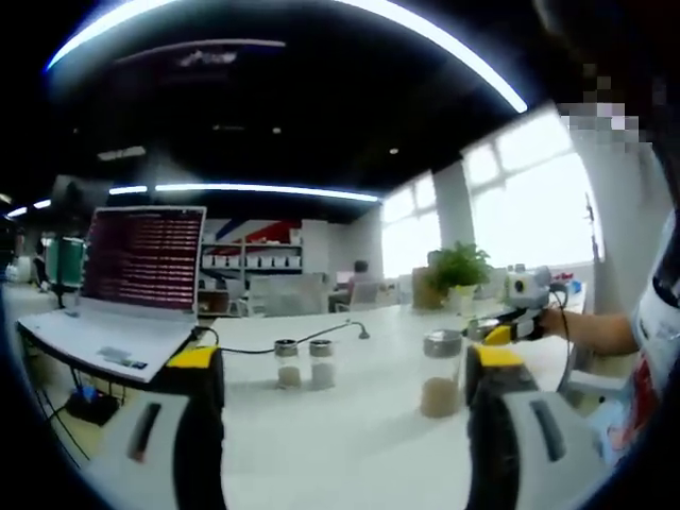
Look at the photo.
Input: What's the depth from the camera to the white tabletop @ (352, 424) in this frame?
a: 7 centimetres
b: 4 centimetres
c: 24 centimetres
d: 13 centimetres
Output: c
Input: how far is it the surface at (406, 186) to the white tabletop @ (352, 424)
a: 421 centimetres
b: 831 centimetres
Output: a
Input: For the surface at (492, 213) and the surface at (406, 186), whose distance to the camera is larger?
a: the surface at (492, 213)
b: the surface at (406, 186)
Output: b
